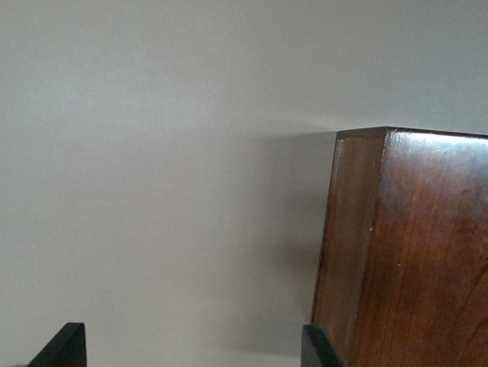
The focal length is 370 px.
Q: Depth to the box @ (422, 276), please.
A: 416mm.
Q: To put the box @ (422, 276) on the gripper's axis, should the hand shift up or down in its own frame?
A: Down.
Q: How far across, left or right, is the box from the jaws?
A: Right: 244mm.
